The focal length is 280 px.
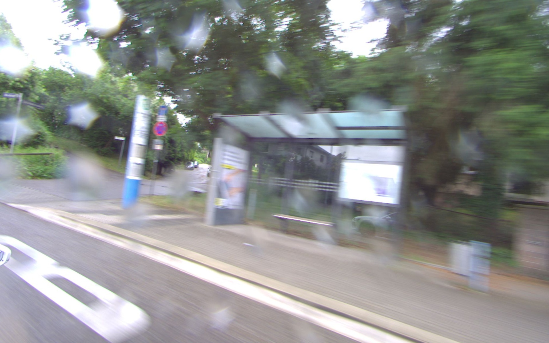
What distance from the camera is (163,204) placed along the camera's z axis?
10.7m

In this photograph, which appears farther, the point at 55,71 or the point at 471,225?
the point at 55,71

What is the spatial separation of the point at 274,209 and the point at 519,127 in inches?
352

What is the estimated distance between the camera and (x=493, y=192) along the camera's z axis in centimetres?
808

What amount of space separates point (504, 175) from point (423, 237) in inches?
116

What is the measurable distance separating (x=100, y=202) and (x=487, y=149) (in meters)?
12.2

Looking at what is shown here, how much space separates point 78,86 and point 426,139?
79.6 feet

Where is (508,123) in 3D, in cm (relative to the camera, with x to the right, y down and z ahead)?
(404, -93, 490)

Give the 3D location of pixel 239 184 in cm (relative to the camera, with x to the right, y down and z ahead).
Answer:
(-109, 15, 847)

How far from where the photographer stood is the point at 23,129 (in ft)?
51.2

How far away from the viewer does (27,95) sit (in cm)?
1557

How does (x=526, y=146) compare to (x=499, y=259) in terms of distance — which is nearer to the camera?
(x=526, y=146)

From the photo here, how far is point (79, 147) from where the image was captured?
25.7 metres

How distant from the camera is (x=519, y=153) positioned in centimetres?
478

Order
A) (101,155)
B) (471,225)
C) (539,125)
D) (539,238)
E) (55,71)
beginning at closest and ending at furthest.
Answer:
1. (539,125)
2. (539,238)
3. (471,225)
4. (55,71)
5. (101,155)

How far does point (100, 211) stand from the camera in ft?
24.1

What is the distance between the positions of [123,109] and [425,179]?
67.4ft

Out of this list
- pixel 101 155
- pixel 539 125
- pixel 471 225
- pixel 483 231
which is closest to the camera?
pixel 539 125

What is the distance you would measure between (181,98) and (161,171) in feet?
97.2

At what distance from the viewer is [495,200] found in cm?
803

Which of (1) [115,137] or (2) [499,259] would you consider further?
(1) [115,137]

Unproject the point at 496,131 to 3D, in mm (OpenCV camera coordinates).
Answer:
(3902, -811, 4995)

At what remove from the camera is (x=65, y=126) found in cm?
2819
